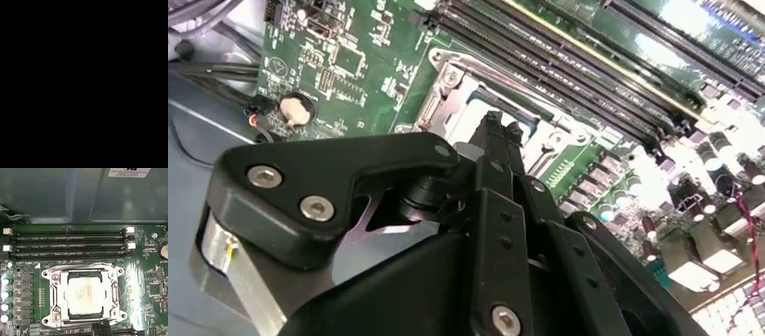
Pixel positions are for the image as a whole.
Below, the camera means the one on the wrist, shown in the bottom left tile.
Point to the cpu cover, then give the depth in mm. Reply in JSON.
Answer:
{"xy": [115, 293], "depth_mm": 219}

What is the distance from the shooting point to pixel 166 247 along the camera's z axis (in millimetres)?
237

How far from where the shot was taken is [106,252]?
0.232 m

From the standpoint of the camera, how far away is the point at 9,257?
0.678 ft

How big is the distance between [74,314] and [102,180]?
149 mm

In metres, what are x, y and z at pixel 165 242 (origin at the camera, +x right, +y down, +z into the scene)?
(0.109, -0.012, 0.239)

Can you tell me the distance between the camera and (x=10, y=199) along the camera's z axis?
0.179 meters

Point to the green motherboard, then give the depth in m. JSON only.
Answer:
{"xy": [160, 285], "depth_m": 0.232}

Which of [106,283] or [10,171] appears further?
[106,283]

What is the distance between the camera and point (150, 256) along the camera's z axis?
0.238 m

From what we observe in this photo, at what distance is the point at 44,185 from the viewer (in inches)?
6.10

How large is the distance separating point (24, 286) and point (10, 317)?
39 mm

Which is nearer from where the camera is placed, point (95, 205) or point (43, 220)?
point (95, 205)

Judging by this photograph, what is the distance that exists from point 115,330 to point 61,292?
0.081 m

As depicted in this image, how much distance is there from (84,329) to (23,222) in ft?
0.494

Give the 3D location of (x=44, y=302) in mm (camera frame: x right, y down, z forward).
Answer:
(-47, 60, 215)

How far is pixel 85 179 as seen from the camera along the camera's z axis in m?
0.146

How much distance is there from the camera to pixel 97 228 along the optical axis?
0.238m

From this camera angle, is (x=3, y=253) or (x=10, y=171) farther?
(x=3, y=253)
